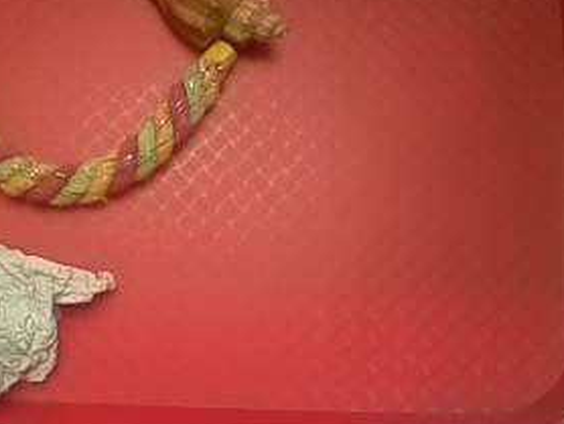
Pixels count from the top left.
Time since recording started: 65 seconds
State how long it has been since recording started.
It has been 65 seconds since recording started.

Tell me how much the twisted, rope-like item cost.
I can't tell its price from the photo.

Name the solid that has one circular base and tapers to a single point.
A cone

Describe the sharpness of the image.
Soft and slightly blurry

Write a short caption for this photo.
A spiral shell, a colourful twisted rope-like piece and a crinkled whitish object rest on a red textured surface.

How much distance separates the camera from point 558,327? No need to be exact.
About 31 cm

